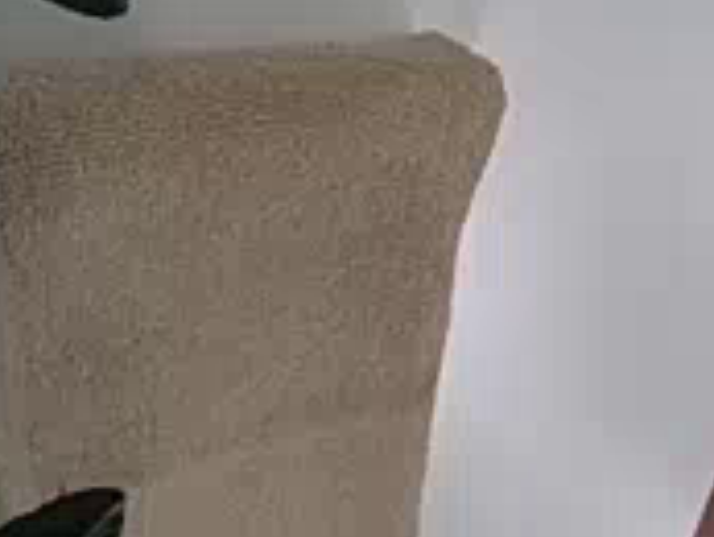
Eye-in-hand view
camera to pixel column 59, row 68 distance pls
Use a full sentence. The z-distance from the camera to pixel column 59, row 68 is 25.0 centimetres.
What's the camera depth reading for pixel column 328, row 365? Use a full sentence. Along the camera's viewing axis, pixel column 328, row 365 is 34.3 centimetres out.
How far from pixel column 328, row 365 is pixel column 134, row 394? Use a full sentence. Measured in 3D, the distance from pixel column 134, row 394 to pixel column 328, row 365 is 7.2 centimetres.
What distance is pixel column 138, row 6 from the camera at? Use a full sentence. Pixel column 138, row 6 sits 25.5 centimetres from the camera.
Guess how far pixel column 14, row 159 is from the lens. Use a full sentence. The scene depth at pixel column 14, row 159 is 24.4 centimetres.
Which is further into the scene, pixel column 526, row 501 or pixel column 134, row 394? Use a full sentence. Depth comparison of pixel column 526, row 501 and pixel column 134, row 394: the farther is pixel column 526, row 501.
